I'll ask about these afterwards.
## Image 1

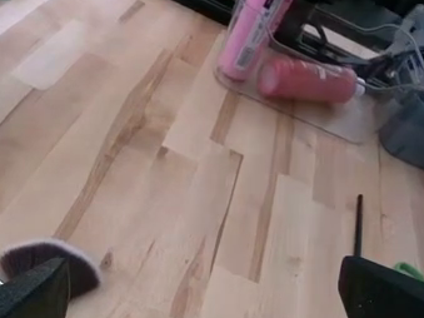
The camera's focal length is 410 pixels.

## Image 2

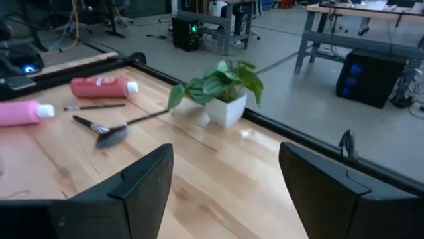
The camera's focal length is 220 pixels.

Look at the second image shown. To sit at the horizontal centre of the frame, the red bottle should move right.
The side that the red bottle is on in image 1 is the right.
